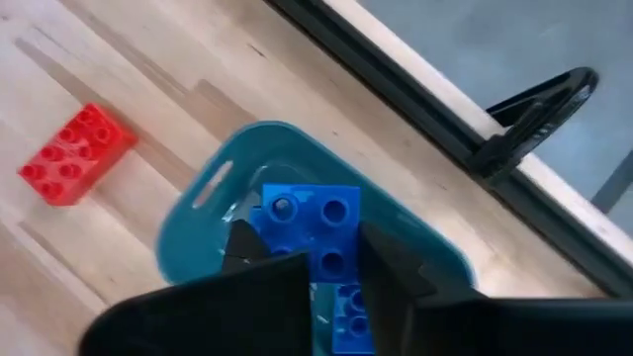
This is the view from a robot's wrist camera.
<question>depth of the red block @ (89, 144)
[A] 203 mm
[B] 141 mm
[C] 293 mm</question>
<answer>[A] 203 mm</answer>
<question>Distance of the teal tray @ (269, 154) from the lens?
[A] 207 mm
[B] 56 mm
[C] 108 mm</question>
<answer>[A] 207 mm</answer>
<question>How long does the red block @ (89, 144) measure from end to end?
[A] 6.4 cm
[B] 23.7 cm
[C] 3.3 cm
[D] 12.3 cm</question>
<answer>[A] 6.4 cm</answer>
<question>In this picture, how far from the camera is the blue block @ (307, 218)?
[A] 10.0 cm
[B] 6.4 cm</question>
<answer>[A] 10.0 cm</answer>
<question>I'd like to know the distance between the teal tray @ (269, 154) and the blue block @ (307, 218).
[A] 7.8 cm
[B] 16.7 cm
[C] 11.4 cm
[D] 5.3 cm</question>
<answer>[C] 11.4 cm</answer>
